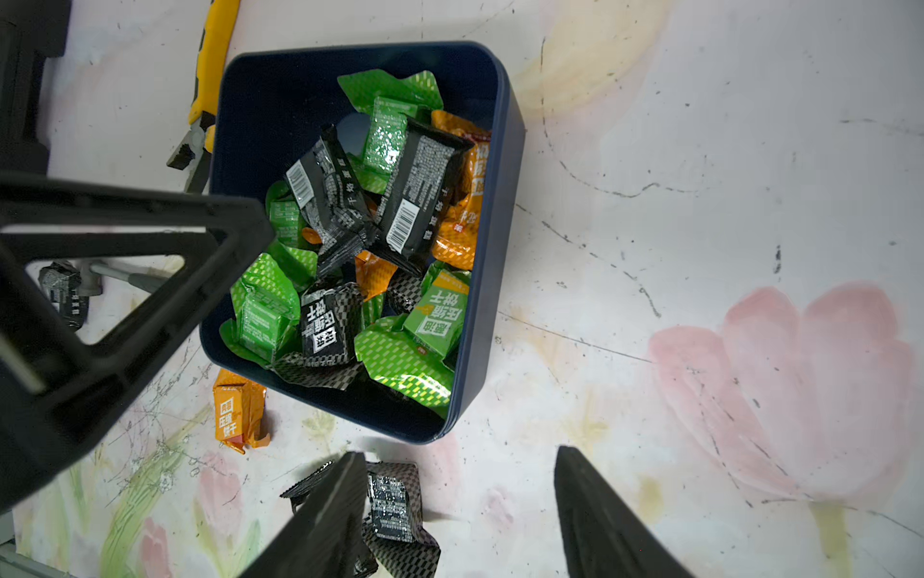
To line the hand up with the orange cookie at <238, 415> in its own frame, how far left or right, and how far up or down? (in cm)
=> It's 17.9 centimeters left and 11.8 centimeters down.
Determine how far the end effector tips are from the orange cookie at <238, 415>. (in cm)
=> The orange cookie at <238, 415> is 24.8 centimeters away.
